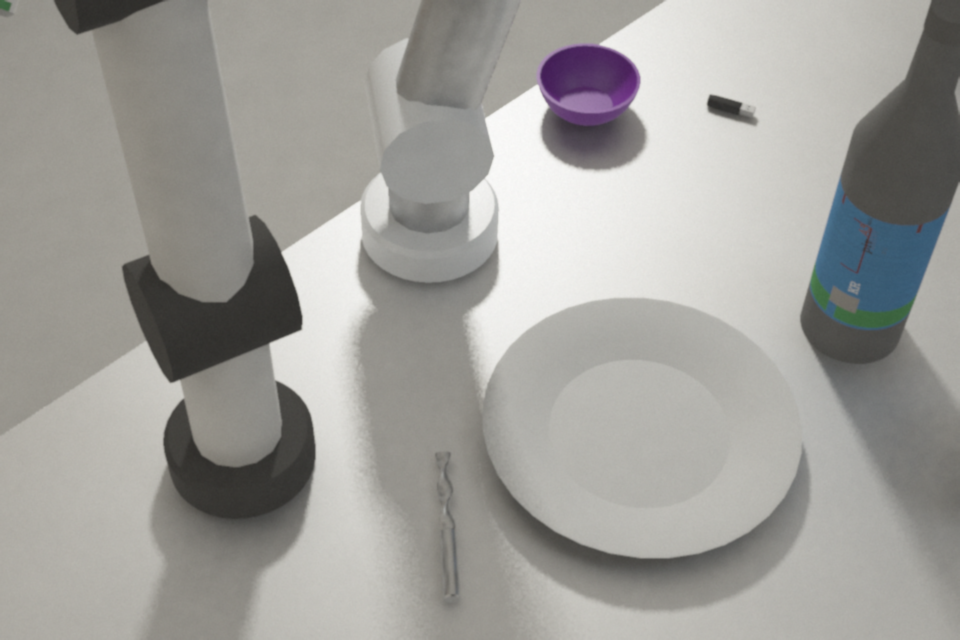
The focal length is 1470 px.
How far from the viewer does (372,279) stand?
3.739 ft

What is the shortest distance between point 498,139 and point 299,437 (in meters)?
0.361

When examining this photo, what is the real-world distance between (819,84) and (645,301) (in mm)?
320

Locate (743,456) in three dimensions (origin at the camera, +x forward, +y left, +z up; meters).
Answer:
(1.031, -0.184, -0.095)

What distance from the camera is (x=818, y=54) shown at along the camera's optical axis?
131.7cm

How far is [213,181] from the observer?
80.1 centimetres

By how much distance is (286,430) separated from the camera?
3.298 ft

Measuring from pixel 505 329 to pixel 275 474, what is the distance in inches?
8.77

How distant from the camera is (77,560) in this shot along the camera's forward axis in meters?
0.978

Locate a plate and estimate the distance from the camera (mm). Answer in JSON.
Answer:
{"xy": [642, 427], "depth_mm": 1050}

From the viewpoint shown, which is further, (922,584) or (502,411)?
(502,411)

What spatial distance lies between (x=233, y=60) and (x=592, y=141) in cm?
124.4

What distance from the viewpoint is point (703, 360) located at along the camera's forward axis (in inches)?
42.62

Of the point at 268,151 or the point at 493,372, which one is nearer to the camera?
the point at 493,372

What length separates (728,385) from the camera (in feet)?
3.508

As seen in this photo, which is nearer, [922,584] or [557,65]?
[922,584]

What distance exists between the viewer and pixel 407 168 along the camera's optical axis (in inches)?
41.25

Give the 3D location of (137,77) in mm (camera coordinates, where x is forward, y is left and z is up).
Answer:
(741, 172, 122)
